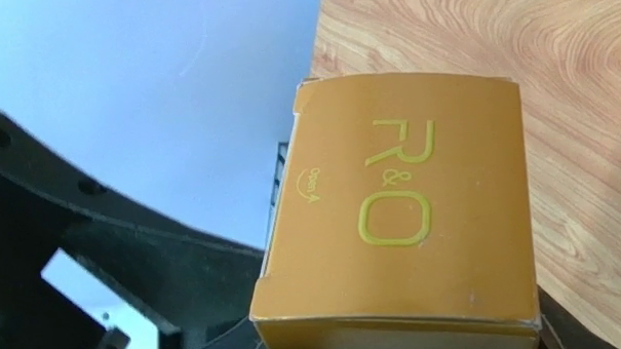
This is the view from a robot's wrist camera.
### How far is the surface at [326, 250] from where the picture was taken?
9.7 centimeters

### Given the surface at [98, 29] and the surface at [344, 277], return the one farther from the camera.
the surface at [98, 29]

### Find the distance between the surface at [72, 246] and the camera.
24.0 centimeters

### Compute the depth of the surface at [483, 211] in camera coordinates.
9.7 centimeters

### Depth reading at the surface at [153, 264]?
23.2 centimeters

### For this image, determine the depth of the surface at [111, 119].
72.8 centimeters

